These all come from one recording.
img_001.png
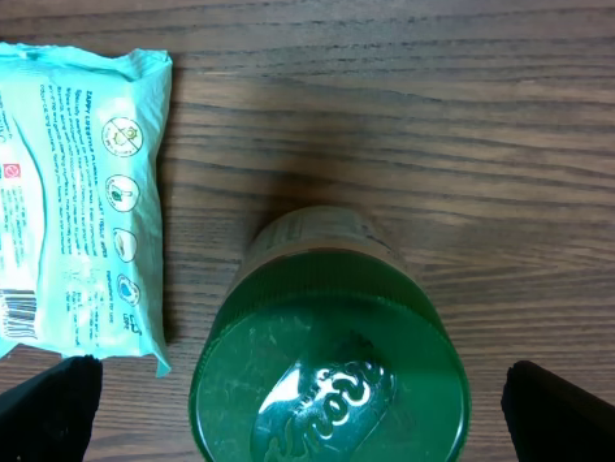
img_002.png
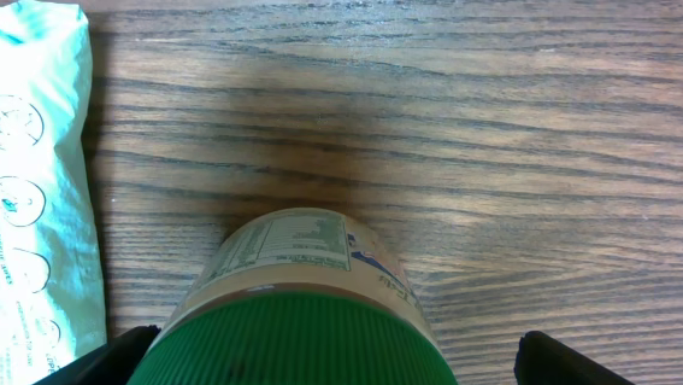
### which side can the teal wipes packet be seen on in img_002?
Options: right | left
left

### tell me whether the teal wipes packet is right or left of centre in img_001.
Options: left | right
left

